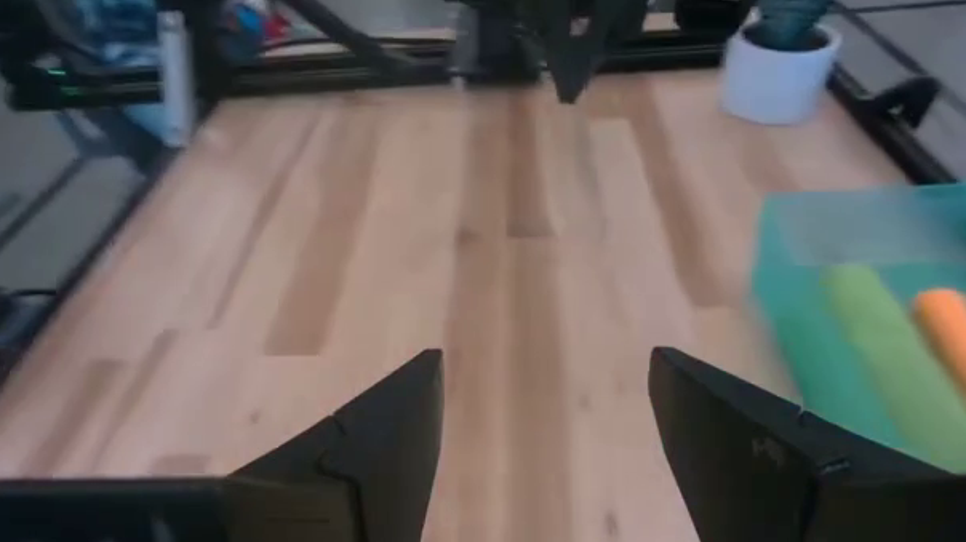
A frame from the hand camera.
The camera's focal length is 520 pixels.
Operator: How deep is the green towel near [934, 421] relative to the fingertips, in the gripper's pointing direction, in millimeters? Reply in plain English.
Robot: Along the gripper's pointing direction, the green towel near [934, 421] lies ahead of the fingertips by 106 mm.
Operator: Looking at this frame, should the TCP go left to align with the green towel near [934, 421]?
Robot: no
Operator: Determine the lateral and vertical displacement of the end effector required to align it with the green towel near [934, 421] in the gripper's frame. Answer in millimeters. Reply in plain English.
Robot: To center the green towel near [934, 421] on the tool axis, the gripper moves 196 mm to the right and 92 mm down.
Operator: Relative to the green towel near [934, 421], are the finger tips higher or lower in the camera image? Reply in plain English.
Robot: In the camera image, the finger tips appear higher than the green towel near [934, 421].
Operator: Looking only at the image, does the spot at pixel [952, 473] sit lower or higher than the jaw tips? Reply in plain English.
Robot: In the image, the spot at pixel [952, 473] appears lower than the jaw tips.
